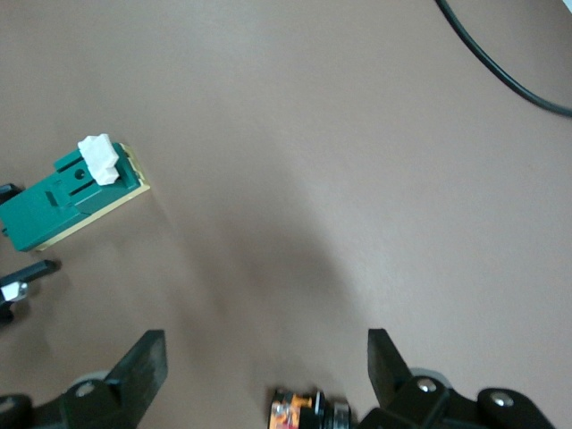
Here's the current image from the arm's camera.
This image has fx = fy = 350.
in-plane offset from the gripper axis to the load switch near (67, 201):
Left by 17.6 centimeters, up by 5.7 centimeters.
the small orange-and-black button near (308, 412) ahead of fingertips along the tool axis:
9.5 centimeters.
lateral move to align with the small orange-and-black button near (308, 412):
Right by 2.8 centimeters.
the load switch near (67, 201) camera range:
29.2 centimeters.
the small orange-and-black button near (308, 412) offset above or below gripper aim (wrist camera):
Down by 10.7 centimeters.
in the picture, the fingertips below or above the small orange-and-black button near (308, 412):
Above.
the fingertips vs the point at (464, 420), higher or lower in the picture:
Higher.
